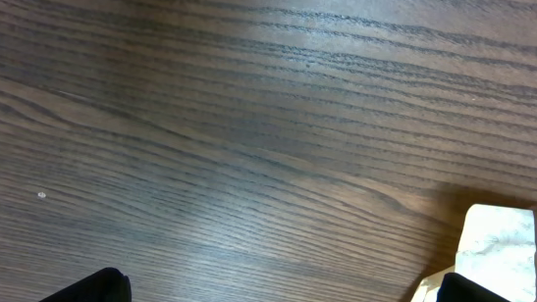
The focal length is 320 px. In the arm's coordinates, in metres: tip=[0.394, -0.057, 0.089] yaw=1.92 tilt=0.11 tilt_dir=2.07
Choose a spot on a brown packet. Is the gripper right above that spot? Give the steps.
Brown packet: at (525, 253)
Spot straight below the gripper: (261, 162)
Error right in the image ≈ 0.148 m
Error up in the image ≈ -0.044 m
Image right, in the arm's axes = (cos(yaw), sin(yaw)) = (cos(1.92), sin(1.92)) = (-0.342, 0.940)
Image up, in the arm's axes = (-sin(yaw), cos(yaw)) = (-0.940, -0.342)
Move = error right × image right + error up × image up = 0.148 × (-0.342, 0.940) + (-0.044) × (-0.940, -0.342) = (-0.009, 0.154) m
Goal = tip + move = (0.394, -0.057) + (-0.009, 0.154) = (0.385, 0.097) m
Length of the move = √((-0.009)² + 0.154²) = 0.154 m
Lined up (within 0.02 m)? 0.154 ≥ 0.02, so no
